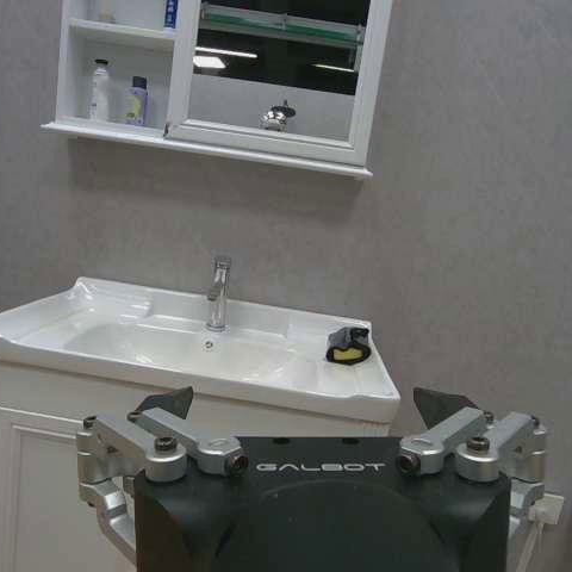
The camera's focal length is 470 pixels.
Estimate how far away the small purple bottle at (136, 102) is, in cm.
112.6
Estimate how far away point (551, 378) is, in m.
1.250
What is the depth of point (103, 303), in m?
1.228
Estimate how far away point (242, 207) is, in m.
1.223
